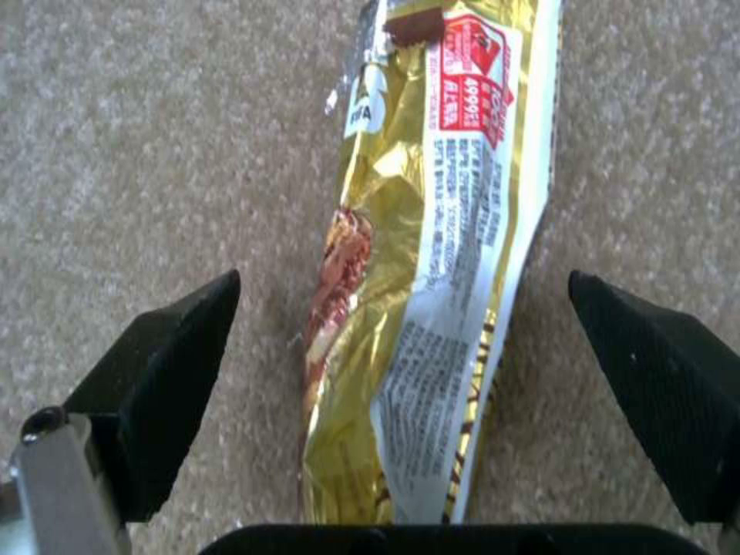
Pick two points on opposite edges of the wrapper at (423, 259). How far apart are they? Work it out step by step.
Physical size ≈ 6.1 cm
Opposite edges: (325, 244), (521, 274)
Apparent size = √((521 − 325)² + (274 − 244)²) = 198 px
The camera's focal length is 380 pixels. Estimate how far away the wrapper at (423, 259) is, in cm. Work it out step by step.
Distance = focal length × physical size ÷ apparent size = 380 × 6.1 ÷ 198 = 11.7 cm
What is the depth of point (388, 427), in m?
0.100
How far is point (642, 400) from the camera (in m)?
0.086
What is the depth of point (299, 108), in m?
0.152
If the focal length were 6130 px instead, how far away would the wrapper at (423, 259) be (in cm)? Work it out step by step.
Distance = focal length × physical size ÷ apparent size = 6130 × 6.1 ÷ 198 = 188.9 cm
